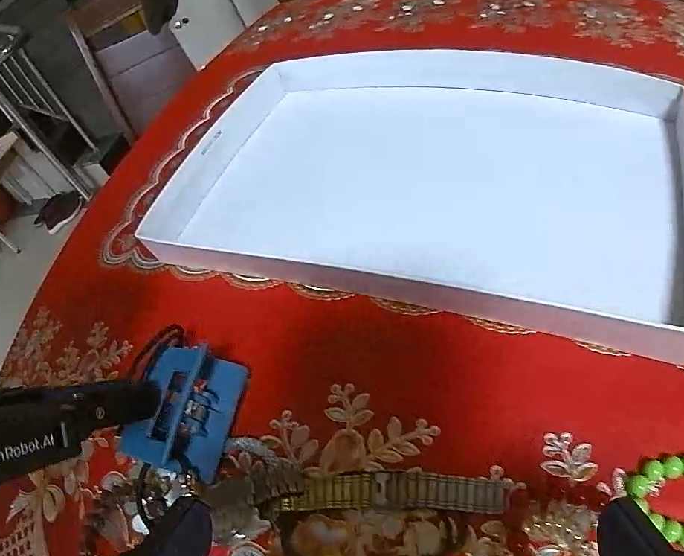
What is the depth value of pixel (513, 372) in centimeters? Digits only.
Answer: 19.5
Length of the straight line joining pixel (513, 372) and pixel (92, 176) in centimeters? Digits only.
Answer: 238.8
Is it pixel (92, 176) or pixel (583, 329) that's farther from the camera?
Answer: pixel (92, 176)
Which has the larger depth value, pixel (35, 149) or pixel (125, 94)?
Answer: pixel (35, 149)
